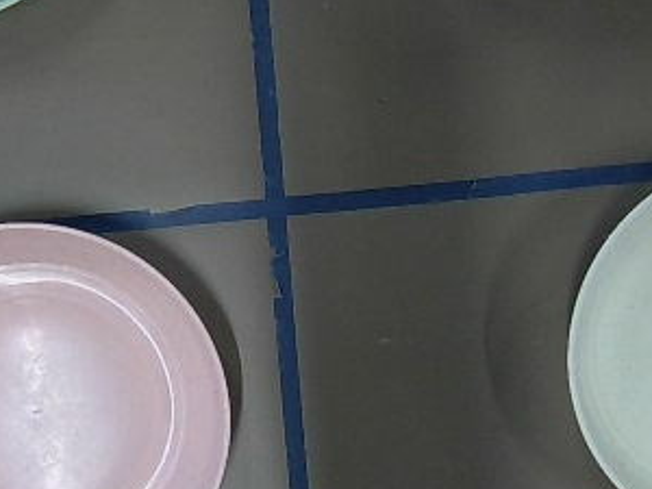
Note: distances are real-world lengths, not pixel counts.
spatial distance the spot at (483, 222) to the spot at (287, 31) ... 140 mm
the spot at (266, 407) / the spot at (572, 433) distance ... 162 mm
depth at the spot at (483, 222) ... 525 mm
